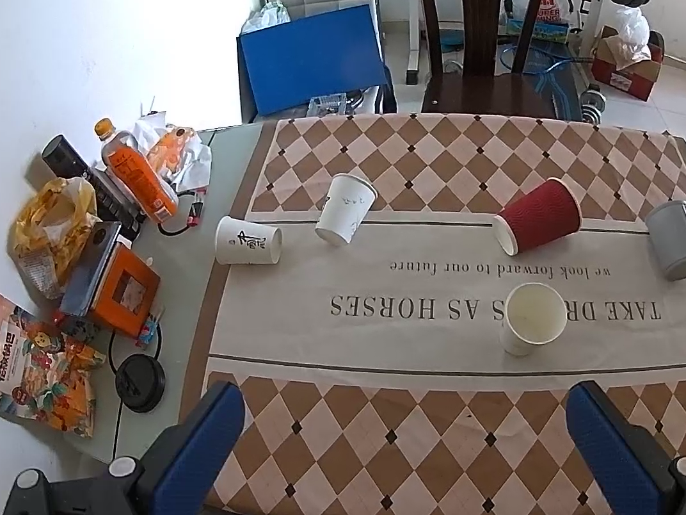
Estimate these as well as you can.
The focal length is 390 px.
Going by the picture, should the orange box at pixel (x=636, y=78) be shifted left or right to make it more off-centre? Right.
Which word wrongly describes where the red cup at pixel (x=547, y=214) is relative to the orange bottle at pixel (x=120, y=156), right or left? Left.
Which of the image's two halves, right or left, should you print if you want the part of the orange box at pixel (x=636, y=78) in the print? Right.
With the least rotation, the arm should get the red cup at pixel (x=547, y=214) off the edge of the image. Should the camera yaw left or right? Left.
